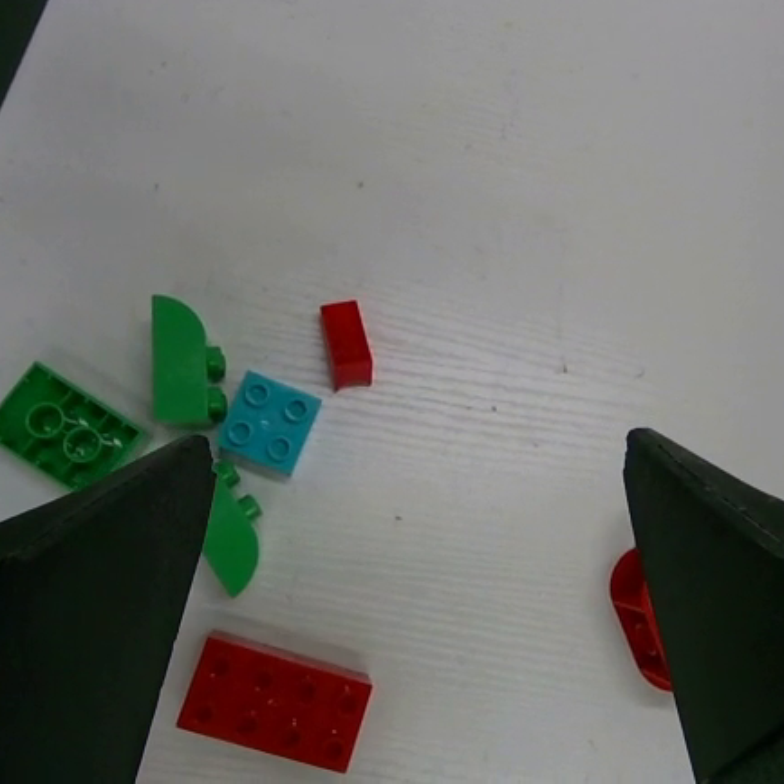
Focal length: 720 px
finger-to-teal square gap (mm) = 138
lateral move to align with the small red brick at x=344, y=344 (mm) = left by 34
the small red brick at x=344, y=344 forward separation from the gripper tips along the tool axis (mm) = 110
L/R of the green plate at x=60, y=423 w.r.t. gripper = left
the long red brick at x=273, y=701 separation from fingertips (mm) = 158
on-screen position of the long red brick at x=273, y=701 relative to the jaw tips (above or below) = below
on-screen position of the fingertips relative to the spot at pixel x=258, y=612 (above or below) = above
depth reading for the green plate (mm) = 263
